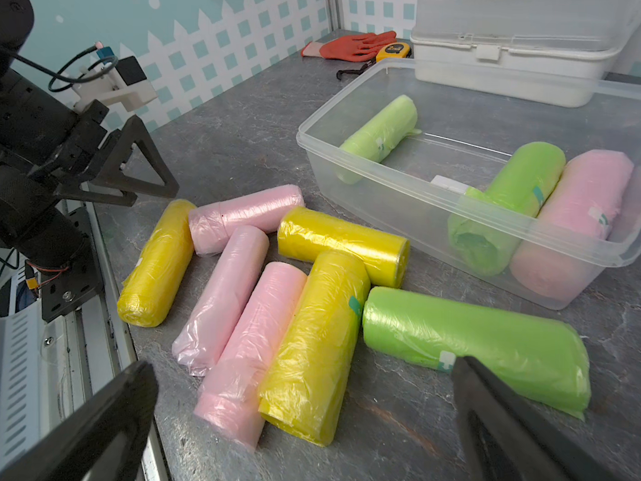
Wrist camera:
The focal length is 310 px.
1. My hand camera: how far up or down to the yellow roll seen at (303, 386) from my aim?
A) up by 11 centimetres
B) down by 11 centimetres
B
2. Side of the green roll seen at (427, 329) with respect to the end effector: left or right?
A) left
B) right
B
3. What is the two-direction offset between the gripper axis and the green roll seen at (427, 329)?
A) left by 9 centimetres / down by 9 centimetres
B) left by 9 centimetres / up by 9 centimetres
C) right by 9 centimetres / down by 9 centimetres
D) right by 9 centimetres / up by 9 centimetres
C
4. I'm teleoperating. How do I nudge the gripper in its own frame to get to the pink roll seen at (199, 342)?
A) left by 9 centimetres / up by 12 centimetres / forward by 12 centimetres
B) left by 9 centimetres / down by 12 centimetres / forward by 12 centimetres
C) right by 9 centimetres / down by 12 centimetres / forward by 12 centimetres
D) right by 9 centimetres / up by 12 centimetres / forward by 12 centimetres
B
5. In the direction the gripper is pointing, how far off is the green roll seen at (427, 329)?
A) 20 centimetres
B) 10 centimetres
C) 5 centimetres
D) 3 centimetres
B
